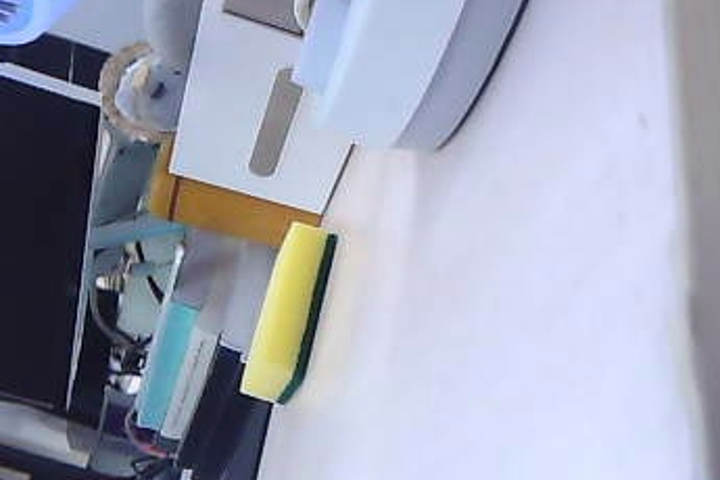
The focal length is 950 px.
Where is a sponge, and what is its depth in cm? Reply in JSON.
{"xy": [293, 305], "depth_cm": 60.0}
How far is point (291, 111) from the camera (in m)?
0.662
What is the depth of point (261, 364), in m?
0.590
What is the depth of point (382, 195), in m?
0.495
